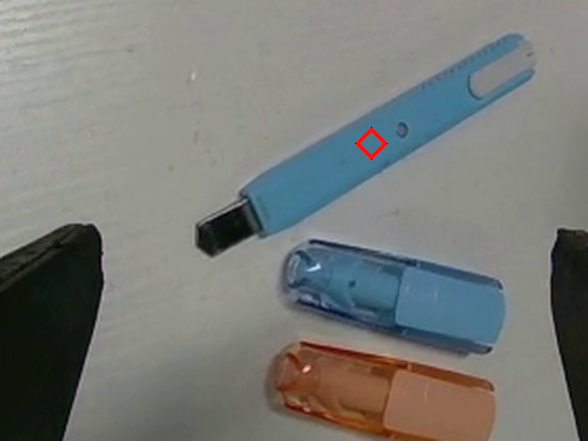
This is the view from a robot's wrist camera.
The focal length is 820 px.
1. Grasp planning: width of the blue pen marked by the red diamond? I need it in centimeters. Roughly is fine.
2 cm
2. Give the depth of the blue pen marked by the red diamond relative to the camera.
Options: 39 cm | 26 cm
26 cm
